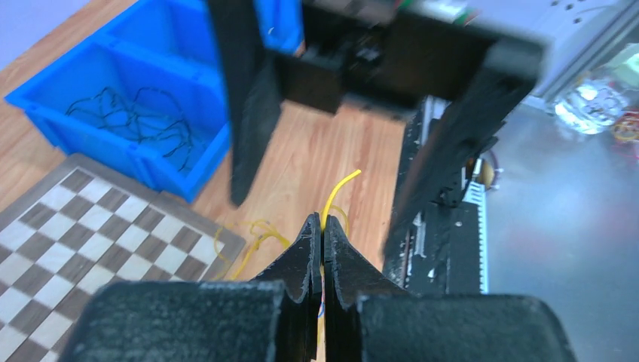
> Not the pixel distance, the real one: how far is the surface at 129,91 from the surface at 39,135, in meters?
Approx. 0.145 m.
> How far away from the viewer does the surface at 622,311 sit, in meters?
Approx. 0.520 m.
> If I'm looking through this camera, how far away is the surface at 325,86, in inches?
Approx. 7.1 in.
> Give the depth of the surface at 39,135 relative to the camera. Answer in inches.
Approx. 19.6 in.
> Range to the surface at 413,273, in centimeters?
Approx. 49.3 cm.
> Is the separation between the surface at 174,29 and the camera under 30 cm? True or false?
False.
